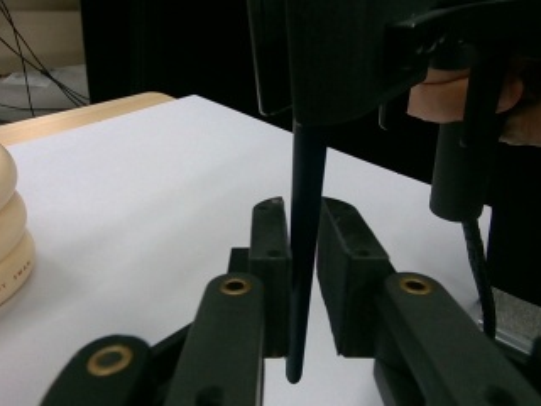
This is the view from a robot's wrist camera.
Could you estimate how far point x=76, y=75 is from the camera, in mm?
1663 millimeters
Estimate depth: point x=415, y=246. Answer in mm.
382 millimeters
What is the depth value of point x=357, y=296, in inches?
3.1 inches
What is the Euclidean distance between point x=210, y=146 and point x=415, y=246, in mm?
284 millimeters
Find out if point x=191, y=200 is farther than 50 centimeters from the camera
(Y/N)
N
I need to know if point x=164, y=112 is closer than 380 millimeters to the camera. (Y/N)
N
